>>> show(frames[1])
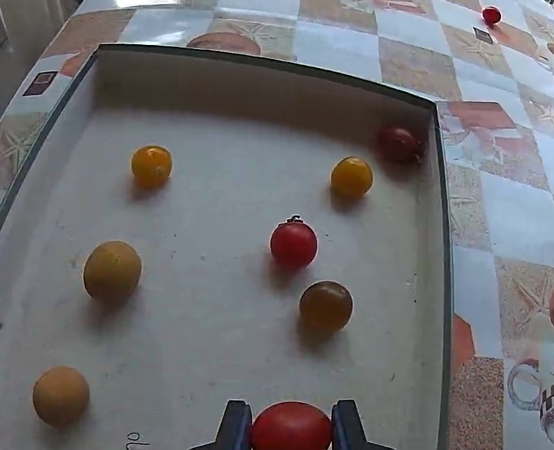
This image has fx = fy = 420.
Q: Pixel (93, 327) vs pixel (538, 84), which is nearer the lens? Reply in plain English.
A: Pixel (93, 327), it seems.
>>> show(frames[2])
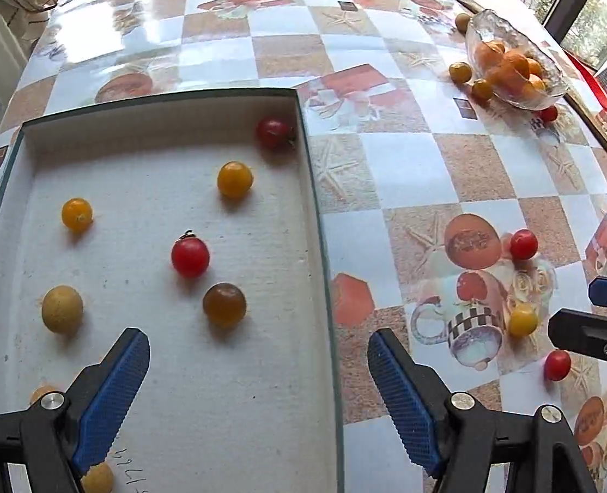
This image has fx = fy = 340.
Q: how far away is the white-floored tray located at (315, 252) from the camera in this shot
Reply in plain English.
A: Its depth is about 7.1 inches.
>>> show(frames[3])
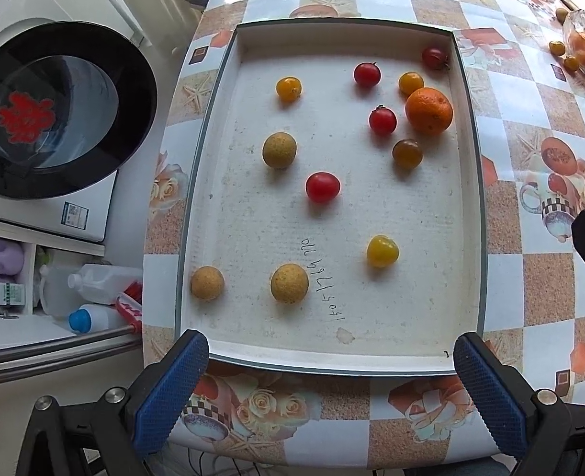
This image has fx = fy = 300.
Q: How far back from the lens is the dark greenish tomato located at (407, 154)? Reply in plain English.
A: About 7.9 inches from the camera.
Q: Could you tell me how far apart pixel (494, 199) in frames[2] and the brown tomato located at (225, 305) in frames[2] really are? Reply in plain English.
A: About 8.6 inches.
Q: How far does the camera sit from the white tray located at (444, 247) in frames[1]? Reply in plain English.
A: Somewhere near 7.4 inches.
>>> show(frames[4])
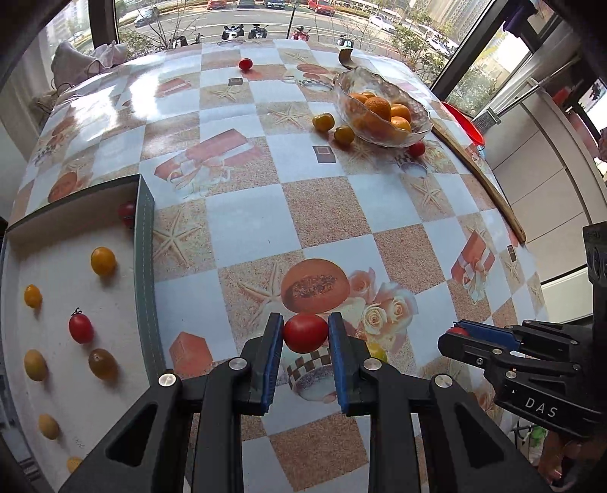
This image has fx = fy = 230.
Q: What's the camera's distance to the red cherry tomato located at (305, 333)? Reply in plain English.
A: Somewhere near 4.4 inches.
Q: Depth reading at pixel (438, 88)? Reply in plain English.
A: Pixel (438, 88) sits about 38.3 inches away.
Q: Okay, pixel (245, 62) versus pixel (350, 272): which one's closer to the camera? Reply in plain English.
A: Pixel (350, 272) is nearer the lens.
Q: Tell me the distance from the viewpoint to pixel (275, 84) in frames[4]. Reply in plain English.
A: That's 10.0 inches.
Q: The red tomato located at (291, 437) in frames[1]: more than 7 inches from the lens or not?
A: No.
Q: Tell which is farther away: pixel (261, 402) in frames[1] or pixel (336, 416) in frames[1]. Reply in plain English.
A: Pixel (261, 402) in frames[1] is more distant.
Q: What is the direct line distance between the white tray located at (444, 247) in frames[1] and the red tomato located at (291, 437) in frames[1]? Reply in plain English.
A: I get 4.9 inches.
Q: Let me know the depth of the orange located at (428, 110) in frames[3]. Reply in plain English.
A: The orange located at (428, 110) in frames[3] sits about 7.6 inches away.
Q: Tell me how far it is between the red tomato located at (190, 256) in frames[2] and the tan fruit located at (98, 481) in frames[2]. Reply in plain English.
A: Estimated: 5.5 inches.
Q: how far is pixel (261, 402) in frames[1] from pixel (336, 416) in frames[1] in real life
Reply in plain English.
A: Roughly 3.0 inches in a straight line.
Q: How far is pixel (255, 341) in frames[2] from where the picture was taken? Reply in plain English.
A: That's 7.0 inches.
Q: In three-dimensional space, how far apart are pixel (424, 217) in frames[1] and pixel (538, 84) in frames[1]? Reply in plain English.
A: Just about 9.9 inches.
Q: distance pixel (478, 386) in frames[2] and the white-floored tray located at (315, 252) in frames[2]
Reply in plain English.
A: I get 5.6 inches.
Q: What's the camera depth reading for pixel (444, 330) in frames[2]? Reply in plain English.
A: It's about 7.8 inches away.
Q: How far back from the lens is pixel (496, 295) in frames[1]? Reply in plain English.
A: That's 8.5 inches.
